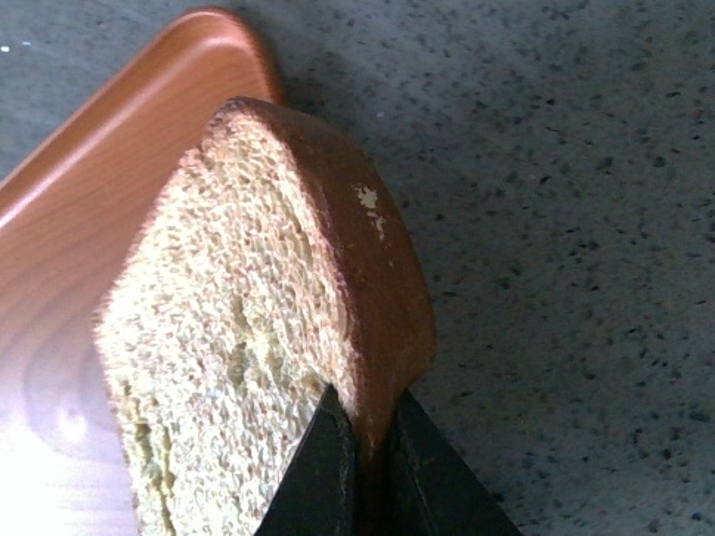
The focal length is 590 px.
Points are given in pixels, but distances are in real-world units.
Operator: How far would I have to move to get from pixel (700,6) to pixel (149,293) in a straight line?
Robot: 14.8 cm
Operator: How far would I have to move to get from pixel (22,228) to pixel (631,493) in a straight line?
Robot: 25.9 cm
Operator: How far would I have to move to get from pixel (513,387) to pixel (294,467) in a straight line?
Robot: 8.6 cm
